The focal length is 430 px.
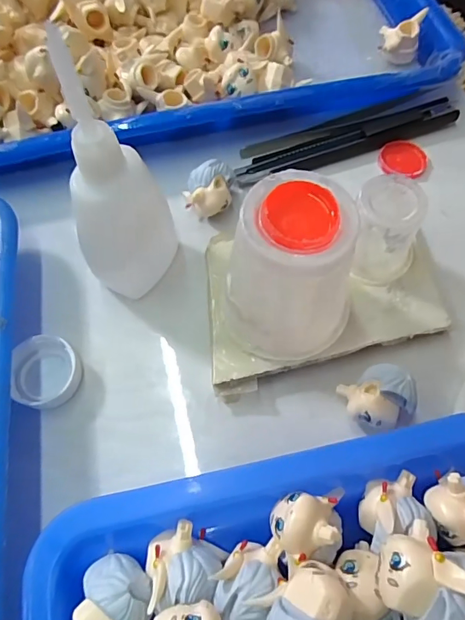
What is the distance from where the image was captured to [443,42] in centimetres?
25.3

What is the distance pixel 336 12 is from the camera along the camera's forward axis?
11.85 inches

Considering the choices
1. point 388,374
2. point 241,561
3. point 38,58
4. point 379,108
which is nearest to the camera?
point 241,561

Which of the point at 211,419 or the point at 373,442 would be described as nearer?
the point at 373,442

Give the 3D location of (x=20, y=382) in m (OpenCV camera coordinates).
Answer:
(-0.092, 0.032, 0.188)

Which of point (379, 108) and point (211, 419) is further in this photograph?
point (379, 108)

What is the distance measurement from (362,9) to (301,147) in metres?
0.14

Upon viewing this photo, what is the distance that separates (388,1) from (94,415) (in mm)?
318

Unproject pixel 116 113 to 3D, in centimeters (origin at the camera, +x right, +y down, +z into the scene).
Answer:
(-6.3, -10.6, 23.6)

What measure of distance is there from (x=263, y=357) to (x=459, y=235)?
0.13 meters

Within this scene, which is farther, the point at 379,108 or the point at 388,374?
the point at 379,108

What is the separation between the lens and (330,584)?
0.402ft

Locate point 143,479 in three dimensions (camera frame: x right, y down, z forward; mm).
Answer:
(-35, 67, 171)

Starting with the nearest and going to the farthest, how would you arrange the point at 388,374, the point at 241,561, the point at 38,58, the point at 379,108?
1. the point at 241,561
2. the point at 388,374
3. the point at 38,58
4. the point at 379,108

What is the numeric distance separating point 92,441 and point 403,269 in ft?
0.52

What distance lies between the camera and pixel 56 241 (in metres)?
0.23

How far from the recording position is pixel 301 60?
0.28 m

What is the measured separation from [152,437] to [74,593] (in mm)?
58

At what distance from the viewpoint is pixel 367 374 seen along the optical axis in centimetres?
17.4

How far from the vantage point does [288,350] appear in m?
0.18

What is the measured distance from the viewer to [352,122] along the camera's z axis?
0.25 m

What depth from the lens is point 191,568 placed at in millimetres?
139

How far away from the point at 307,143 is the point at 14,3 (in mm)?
186
